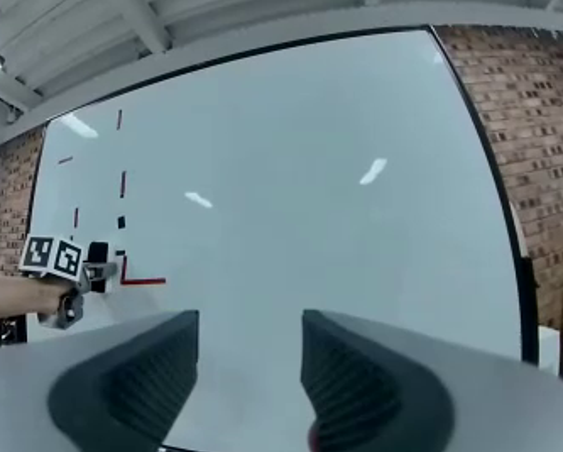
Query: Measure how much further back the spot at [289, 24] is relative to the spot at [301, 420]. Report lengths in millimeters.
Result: Roughly 945 mm farther from the camera.
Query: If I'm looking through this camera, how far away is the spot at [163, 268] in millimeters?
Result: Its depth is about 485 mm.
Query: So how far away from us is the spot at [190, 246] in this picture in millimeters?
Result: That's 485 mm.
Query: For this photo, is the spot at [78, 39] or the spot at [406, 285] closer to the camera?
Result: I'd say the spot at [406, 285].
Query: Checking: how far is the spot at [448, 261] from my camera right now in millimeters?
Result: 427 mm or so.
